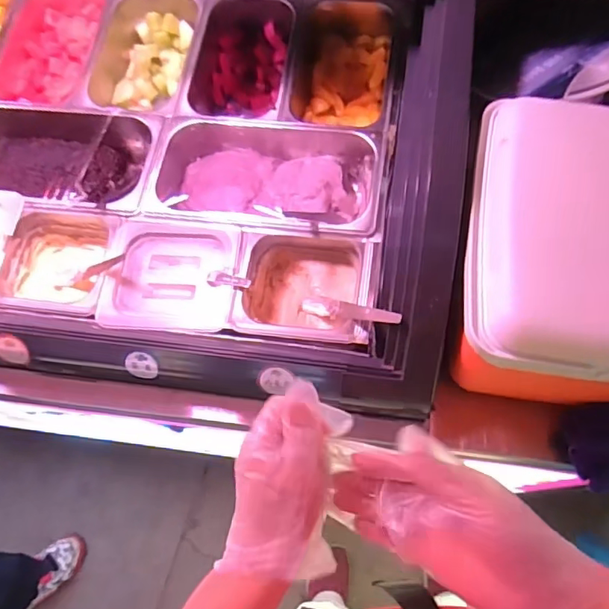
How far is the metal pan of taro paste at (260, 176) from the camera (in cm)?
76.3
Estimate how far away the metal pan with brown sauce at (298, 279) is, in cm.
70.7
